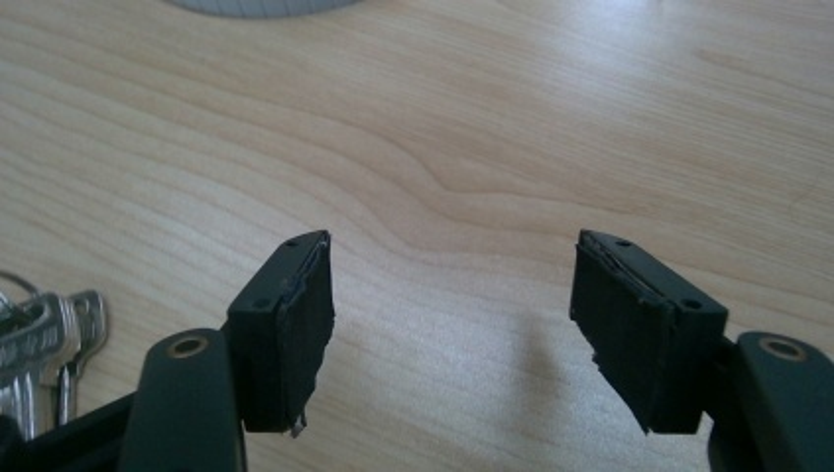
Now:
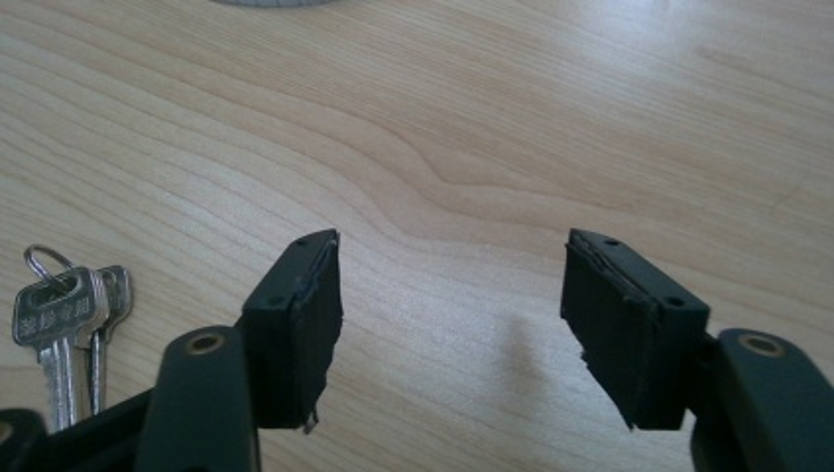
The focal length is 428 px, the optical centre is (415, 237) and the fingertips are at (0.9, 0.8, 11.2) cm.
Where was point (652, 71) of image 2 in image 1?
[652, 74]
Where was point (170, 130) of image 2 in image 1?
[151, 144]
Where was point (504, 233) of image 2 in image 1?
[514, 241]
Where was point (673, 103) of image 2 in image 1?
[677, 104]
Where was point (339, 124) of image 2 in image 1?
[333, 134]
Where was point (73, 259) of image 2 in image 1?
[40, 285]
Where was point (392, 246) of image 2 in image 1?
[395, 260]
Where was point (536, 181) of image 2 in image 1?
[543, 187]
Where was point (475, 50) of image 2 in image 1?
[471, 56]
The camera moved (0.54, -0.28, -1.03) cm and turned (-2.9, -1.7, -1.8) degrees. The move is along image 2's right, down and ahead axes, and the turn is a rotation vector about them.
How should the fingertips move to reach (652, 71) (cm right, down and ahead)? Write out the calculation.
Match in image 1: (652, 74)
Lens distortion: small
With the camera's turn undone = (652, 74) rotated by (2.9, 1.7, 1.8) degrees = (680, 54)
Disparity in x = 680 - 652 = 28 px
Pixels from centre = 680 - 415 = 265 px
Depth = (focal length × move right - pixels from centre × move ahead) / disparity = (428 × 0.54 - 265 × (-1.03)) / 28 = (231.12 - (-272.95)) / 28 = 504.07 / 28 = 18.0 cm
Right of the camera = (x - centre x) × depth / focal length = (652 - 415) × 18.0 / 428 = 10.0 cm
Down from the camera = (y - centre y) × depth / focal length = (71 - 237) × 18.0 / 428 = -7.0 cm
Offset = (right, down, depth) - fingertips = (10.0, -7.0, 18.0) - (0.9, 0.8, 11.2) = (9.1, -7.8, 6.8) cm
If I closed now, would that point be between the fingertips? no
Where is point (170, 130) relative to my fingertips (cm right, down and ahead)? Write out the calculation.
Match in image 1: (151, 144)
Lens distortion: small
With the camera's turn undone = (151, 144) rotated by (2.9, 1.7, 1.8) degrees = (168, 115)
Disparity in y = 115 - 130 = -15 px
Pixels from centre = 115 - 237 = -122 px
Depth = (focal length × move down - pixels from centre × move ahead) / disparity = (428 × (-0.28) - (-122) × (-1.03)) / (-15) = (-119.84 - 125.66) / (-15) = -245.5 / (-15) = 16.4 cm
Right of the camera = (x - centre x) × depth / focal length = (170 - 415) × 16.4 / 428 = -9.4 cm
Down from the camera = (y - centre y) × depth / focal length = (130 - 237) × 16.4 / 428 = -4.1 cm
Offset = (right, down, depth) - fingertips = (-9.4, -4.1, 16.4) - (0.9, 0.8, 11.2) = (-10.3, -4.9, 5.2) cm
If I closed now, would that point be between the fingertips? no
